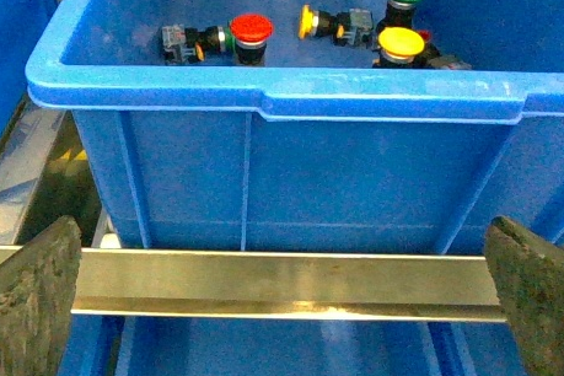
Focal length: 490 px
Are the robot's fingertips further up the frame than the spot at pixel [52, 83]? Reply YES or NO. NO.
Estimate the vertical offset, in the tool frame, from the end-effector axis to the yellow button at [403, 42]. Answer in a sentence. The gripper's vertical error to the yellow button at [403, 42], expressed in its own frame, is 9.9 centimetres down.
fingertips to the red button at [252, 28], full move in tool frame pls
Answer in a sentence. The fingertips will meet the red button at [252, 28] after a gripper-frame move of 1.2 centimetres to the right, 9.2 centimetres down and 37.6 centimetres forward.
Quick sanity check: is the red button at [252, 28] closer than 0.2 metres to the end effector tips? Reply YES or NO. NO
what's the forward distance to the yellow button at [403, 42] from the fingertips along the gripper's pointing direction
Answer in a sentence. Depth-wise, along the approach, the yellow button at [403, 42] lies in front of the fingers by 35.9 centimetres.
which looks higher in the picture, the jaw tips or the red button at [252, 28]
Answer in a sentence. In the picture, the red button at [252, 28] appears higher than the jaw tips.
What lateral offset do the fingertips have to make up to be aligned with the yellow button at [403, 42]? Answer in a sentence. Measured sideways from the fingers, the position of the yellow button at [403, 42] is 15.5 centimetres to the right.
